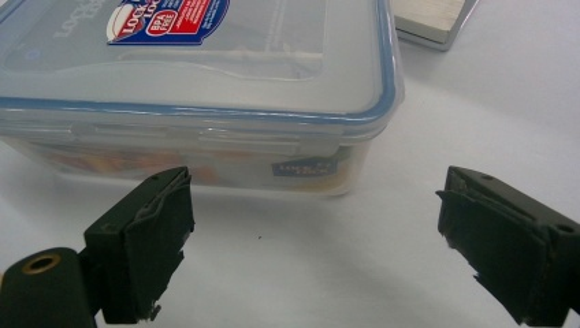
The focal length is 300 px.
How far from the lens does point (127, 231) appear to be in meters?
0.062

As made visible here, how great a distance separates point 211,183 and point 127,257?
0.331 feet

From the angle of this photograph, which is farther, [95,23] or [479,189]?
[95,23]

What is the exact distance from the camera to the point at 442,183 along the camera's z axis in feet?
0.532

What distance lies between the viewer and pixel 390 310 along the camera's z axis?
13.2cm

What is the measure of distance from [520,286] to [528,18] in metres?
0.254

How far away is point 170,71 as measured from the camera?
11.7cm

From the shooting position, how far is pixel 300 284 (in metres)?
0.140

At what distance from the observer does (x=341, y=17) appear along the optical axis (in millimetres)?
132

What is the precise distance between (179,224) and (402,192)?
0.120 metres

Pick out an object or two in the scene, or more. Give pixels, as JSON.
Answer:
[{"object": "clear box", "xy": [199, 88]}]

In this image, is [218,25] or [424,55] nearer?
[218,25]

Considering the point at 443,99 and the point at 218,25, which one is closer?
the point at 218,25

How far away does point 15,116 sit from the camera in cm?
11.5

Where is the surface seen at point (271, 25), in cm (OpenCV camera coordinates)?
(-0.8, -6.1, 13.1)

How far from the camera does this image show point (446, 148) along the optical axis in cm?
17.4

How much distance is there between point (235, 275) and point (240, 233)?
21mm

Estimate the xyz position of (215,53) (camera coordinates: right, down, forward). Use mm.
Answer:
(-30, -45, 122)
